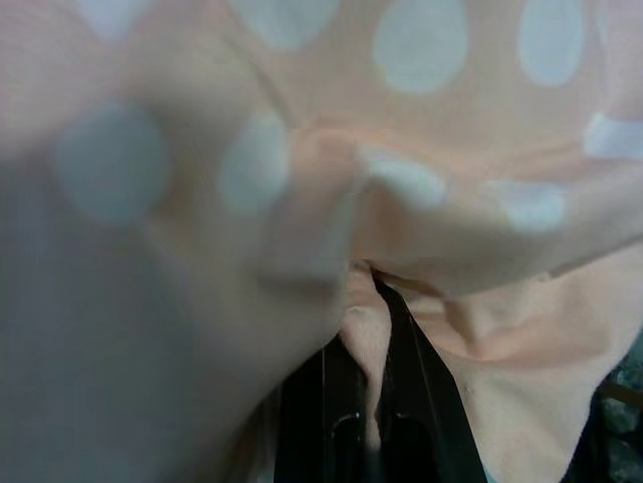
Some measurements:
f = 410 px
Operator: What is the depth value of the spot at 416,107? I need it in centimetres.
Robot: 7.1 centimetres
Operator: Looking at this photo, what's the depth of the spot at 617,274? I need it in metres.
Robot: 0.102 metres
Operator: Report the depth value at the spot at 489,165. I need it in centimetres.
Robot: 7.7 centimetres
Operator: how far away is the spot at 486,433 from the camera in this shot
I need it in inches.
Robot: 3.7 inches
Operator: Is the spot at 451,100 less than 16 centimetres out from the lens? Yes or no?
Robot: yes
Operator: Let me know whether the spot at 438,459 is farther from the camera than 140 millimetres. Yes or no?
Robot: no
